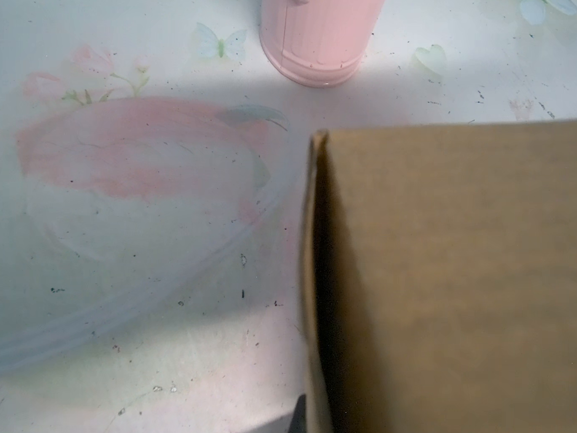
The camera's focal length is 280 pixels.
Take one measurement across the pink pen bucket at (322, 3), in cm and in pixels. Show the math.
Real span ≈ 8.7 cm
Edges: (261, 26), (373, 26)
Span in pixels = 373 - 261 = 112 px
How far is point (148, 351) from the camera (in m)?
0.178
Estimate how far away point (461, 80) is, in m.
0.280
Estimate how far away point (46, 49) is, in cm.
21.0
